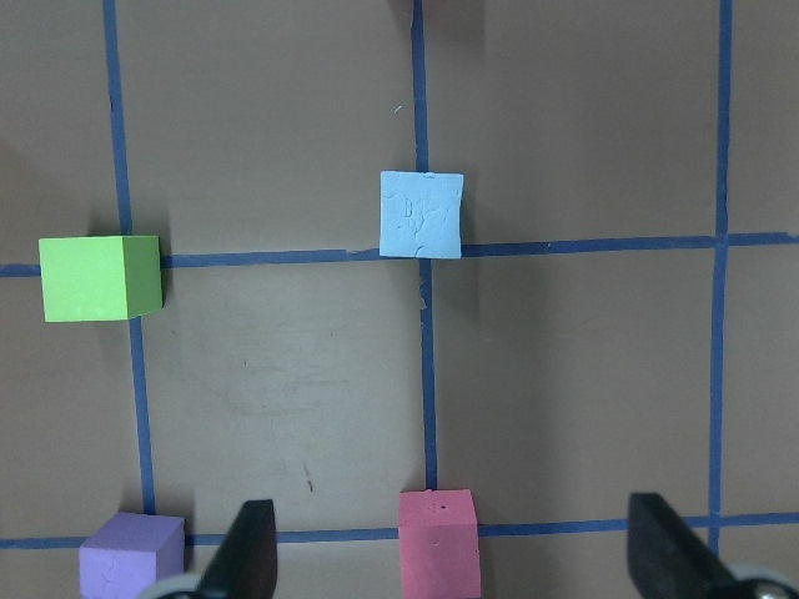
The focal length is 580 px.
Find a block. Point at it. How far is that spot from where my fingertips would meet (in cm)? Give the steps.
Where the fingertips would meet: at (447, 509), depth ≈ 16.0 cm
Block: at (420, 202), depth ≈ 40.6 cm
Forward = object depth - fingertip depth = 40.6 - 16.0 = 24.6 cm
Right of the fingertips ≈ 0.0 cm
Down from the fingertips ≈ -12.7 cm
Total distance = √(forward² + right² + down²) = √(24.6² + 0.0² + (-12.7)²) = 27.7 cm
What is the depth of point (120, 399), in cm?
48.2
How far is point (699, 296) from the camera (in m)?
0.47
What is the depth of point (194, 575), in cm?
49.7
